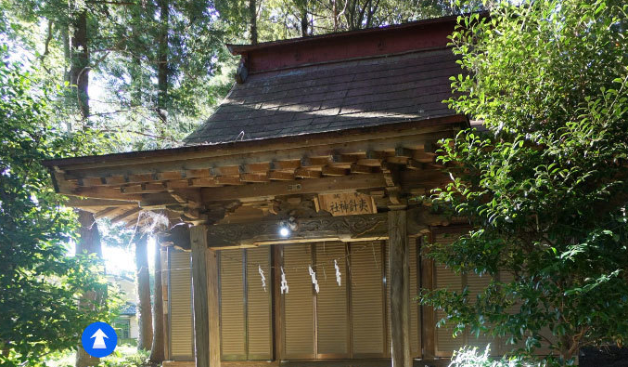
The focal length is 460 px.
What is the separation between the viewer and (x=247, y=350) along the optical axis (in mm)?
7465

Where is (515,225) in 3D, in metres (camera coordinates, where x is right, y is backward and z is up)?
(1.61, -3.41, -0.33)

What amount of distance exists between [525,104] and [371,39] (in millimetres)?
5290

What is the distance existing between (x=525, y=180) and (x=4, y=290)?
15.8ft

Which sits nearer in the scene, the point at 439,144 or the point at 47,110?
the point at 439,144

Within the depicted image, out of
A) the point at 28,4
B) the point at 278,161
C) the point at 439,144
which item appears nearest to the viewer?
the point at 439,144

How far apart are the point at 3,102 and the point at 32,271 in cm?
172

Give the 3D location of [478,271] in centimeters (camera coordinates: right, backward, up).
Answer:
(137, -361, -73)

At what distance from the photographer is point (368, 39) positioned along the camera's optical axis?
27.1ft

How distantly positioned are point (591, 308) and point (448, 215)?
4.77 feet

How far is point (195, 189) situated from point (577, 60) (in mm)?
4375

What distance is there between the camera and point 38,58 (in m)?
6.22

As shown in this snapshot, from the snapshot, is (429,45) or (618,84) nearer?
(618,84)

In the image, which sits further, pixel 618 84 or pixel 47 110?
pixel 47 110

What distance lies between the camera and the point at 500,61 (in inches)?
134

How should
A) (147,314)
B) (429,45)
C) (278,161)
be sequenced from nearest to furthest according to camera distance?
(278,161)
(429,45)
(147,314)

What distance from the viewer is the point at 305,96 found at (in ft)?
24.8

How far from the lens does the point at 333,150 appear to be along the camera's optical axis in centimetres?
448

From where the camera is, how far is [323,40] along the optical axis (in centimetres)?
865

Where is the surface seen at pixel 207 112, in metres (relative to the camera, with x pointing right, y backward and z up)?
(-3.03, -14.81, 2.10)

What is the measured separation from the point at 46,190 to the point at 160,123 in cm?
668

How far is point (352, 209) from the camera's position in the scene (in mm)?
5207

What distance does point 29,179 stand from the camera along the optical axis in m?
5.46
